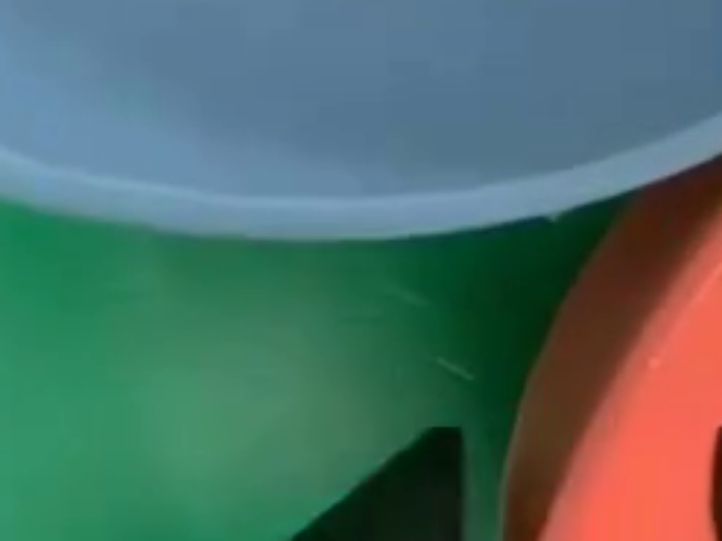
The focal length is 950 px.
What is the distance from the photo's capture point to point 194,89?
9.2 cm

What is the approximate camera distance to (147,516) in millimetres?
152

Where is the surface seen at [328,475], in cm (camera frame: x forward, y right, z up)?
(15.2, -0.5, -3.3)

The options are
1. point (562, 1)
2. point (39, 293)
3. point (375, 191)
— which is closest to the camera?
point (375, 191)

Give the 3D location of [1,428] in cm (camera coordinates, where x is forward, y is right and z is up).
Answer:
(14.7, -5.1, -2.3)

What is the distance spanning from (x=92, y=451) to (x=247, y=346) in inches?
1.10

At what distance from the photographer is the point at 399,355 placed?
0.148 metres

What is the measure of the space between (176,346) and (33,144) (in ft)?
0.247

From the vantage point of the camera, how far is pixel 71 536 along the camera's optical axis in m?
0.152

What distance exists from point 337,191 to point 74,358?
0.082 m

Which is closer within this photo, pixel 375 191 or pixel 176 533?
pixel 375 191

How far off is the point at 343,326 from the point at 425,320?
12 mm

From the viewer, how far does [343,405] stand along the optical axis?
0.150 metres

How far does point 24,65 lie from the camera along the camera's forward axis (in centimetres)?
8.5

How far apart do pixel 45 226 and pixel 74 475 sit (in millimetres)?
38

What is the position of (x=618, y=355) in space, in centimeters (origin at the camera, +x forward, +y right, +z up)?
(8.5, 2.4, -0.8)

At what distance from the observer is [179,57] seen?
96 mm

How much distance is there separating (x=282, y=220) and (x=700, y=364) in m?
0.070

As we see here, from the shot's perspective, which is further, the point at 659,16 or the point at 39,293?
the point at 39,293

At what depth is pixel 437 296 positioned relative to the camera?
0.146 metres

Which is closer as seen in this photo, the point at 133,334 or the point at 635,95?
the point at 635,95

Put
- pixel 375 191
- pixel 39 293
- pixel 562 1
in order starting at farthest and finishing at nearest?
pixel 39 293
pixel 562 1
pixel 375 191

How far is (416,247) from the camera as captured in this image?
14.4 centimetres
